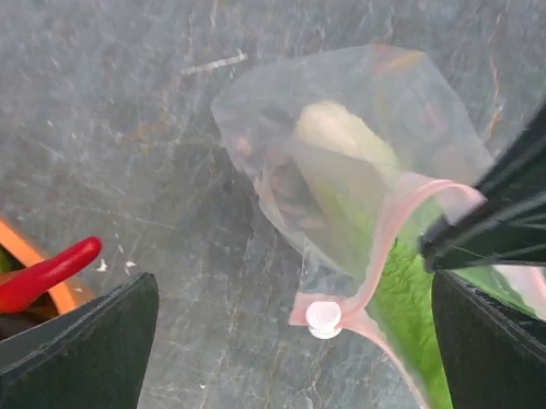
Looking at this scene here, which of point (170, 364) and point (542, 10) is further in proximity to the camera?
point (542, 10)

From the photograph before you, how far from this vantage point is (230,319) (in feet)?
1.41

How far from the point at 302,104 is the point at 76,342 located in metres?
0.42

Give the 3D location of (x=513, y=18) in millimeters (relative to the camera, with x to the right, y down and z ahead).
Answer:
(270, -209, 520)

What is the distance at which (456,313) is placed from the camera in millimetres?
122

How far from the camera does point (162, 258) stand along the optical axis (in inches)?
17.44

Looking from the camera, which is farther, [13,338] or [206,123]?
[206,123]

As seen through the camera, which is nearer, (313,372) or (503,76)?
(313,372)

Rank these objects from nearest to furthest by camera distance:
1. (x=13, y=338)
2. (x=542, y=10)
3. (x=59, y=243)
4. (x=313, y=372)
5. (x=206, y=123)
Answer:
(x=13, y=338) → (x=313, y=372) → (x=59, y=243) → (x=206, y=123) → (x=542, y=10)

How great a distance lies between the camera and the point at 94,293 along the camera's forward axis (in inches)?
17.03

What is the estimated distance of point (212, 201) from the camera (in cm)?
45.8

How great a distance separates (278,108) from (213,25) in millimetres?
117

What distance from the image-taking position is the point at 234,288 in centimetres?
43.6

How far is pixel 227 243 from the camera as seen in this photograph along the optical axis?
44.7 cm

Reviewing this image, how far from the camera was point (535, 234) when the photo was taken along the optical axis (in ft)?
0.55

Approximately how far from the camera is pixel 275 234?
44.9 centimetres

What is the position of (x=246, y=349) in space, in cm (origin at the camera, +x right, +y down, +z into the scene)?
(-2.3, 13.0, 42.1)

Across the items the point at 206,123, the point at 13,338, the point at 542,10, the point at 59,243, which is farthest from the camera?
the point at 542,10

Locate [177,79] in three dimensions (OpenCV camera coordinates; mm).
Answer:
(-96, -127, 493)

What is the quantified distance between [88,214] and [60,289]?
0.642ft

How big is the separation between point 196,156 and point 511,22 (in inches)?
14.89

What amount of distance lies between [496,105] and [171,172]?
34.3 centimetres

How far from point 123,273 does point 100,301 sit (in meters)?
0.34
